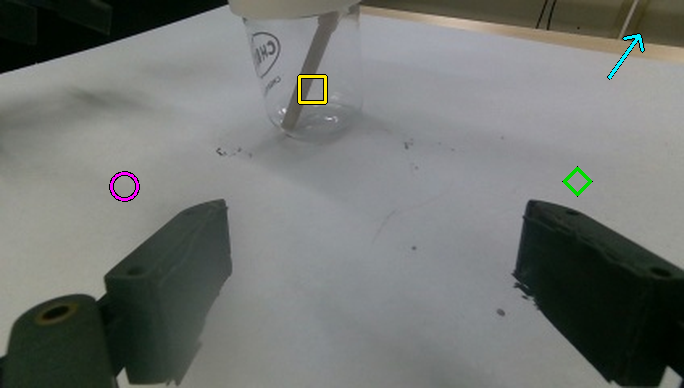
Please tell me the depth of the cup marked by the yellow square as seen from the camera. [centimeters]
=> Approx. 21.5 centimetres
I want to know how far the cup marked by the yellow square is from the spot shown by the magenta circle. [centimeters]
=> Approx. 13.9 centimetres
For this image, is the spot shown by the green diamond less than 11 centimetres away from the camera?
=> No
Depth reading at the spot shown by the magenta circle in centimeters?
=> Approx. 23.0 centimetres
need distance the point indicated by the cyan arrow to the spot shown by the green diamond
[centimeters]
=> Approx. 132.5 centimetres
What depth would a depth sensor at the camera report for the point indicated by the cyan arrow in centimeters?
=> Approx. 111.1 centimetres
